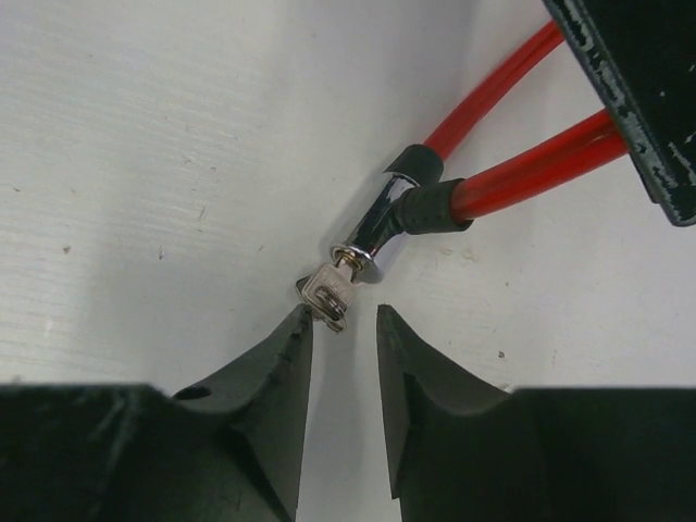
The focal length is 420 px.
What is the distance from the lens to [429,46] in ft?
0.658

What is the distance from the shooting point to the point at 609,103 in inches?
3.45

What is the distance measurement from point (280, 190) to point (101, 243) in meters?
0.066

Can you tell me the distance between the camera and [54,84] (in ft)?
0.463

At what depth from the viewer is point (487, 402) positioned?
6.8 cm

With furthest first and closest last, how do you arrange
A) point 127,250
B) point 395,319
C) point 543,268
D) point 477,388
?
point 543,268 → point 127,250 → point 395,319 → point 477,388

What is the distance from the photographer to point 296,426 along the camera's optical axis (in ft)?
0.337

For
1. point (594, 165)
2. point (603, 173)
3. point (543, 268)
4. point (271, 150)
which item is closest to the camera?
point (594, 165)

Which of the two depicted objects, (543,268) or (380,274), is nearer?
(380,274)

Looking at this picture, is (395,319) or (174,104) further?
(174,104)

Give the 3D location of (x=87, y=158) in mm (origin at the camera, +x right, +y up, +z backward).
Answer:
(-90, 36, -144)

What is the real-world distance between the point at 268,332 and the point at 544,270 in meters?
0.149

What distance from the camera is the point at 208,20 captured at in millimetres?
161

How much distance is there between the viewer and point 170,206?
0.154 m

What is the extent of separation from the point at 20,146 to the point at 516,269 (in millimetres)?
212

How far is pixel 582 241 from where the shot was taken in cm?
23.6

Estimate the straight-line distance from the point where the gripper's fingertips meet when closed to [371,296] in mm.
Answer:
36

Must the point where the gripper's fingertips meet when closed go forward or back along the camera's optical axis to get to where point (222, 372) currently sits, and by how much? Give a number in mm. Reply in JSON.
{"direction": "back", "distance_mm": 62}

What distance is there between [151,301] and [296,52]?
11.5 cm

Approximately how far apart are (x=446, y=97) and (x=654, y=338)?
7.73 inches

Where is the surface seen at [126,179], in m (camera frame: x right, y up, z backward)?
(-0.079, 0.030, -0.148)

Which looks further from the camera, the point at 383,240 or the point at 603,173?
the point at 603,173

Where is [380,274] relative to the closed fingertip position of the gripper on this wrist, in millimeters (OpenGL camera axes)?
(13, 14, -12)

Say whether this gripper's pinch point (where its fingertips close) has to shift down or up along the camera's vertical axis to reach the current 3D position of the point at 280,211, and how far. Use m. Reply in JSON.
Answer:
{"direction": "up", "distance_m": 0.039}

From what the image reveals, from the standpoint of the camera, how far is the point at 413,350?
0.329ft

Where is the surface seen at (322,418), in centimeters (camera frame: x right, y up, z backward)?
(-1.1, -6.3, -17.3)

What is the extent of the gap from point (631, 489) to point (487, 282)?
18.5 centimetres
